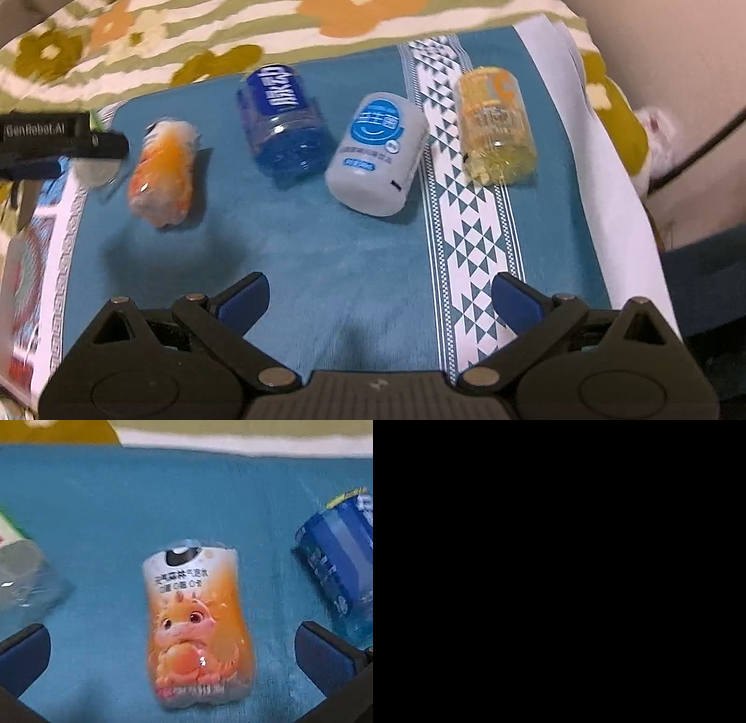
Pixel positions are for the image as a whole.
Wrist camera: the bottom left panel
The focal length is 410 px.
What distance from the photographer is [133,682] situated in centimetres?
24.7

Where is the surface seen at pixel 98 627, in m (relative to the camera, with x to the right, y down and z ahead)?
(-0.057, 0.037, 0.257)

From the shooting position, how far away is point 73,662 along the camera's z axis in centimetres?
24.6

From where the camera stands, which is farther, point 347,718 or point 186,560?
point 186,560

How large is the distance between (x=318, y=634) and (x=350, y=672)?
0.025m

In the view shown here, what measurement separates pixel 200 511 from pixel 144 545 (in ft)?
0.166

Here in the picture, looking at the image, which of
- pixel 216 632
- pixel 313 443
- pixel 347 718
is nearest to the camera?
pixel 347 718

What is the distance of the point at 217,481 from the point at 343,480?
0.115 metres

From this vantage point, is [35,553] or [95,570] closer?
[35,553]

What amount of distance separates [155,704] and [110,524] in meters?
0.130

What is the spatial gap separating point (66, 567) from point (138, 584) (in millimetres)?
50

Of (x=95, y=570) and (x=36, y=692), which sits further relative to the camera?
(x=95, y=570)

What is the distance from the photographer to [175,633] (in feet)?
0.681

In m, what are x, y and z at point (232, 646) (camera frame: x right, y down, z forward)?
(0.023, 0.039, 0.205)

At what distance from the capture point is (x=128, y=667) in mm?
250

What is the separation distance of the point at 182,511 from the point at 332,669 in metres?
0.199

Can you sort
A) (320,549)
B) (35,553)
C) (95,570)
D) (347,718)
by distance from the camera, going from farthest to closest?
(95,570) → (320,549) → (35,553) → (347,718)

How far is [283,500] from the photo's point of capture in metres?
0.312

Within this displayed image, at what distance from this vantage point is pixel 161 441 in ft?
1.815

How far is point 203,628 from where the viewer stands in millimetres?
206

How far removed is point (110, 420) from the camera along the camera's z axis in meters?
0.561

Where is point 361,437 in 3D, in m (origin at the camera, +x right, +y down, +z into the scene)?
(0.285, -0.211, 0.586)

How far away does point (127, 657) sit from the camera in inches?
9.93
